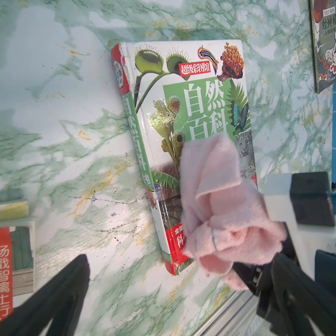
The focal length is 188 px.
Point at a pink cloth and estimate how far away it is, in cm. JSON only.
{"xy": [216, 204], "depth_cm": 18.9}
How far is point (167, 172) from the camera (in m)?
0.215
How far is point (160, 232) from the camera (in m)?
0.228
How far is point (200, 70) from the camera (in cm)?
23.3
